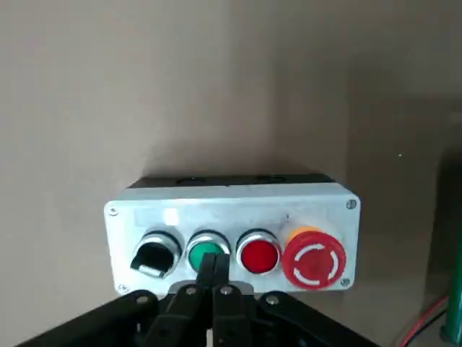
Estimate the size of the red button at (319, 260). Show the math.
Physical size: about 3.8 cm
Endpoints: (282, 260), (345, 260)
Size in the image = 345 - 282 = 63 px
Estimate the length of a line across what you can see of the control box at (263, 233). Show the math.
Physical size: about 16.8 cm
Endpoints: (107, 237), (358, 231)
Size in the image = sqrt((358 - 107)^2 + (237 - 231)^2) = 251 px
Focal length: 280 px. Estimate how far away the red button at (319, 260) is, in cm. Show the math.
Distance = focal length * physical size / size in the image = 280 * 3.8 / 63 = 16.9 cm
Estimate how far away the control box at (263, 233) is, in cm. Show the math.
Distance = focal length * physical size / size in the image = 280 * 16.8 / 251 = 18.7 cm
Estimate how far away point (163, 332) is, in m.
0.078
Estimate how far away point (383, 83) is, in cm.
22.7
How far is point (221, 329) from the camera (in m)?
0.080
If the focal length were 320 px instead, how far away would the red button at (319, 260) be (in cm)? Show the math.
Distance = focal length * physical size / size in the image = 320 * 3.8 / 63 = 19.3 cm
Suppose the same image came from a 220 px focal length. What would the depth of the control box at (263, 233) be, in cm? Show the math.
Distance = focal length * physical size / size in the image = 220 * 16.8 / 251 = 14.7 cm
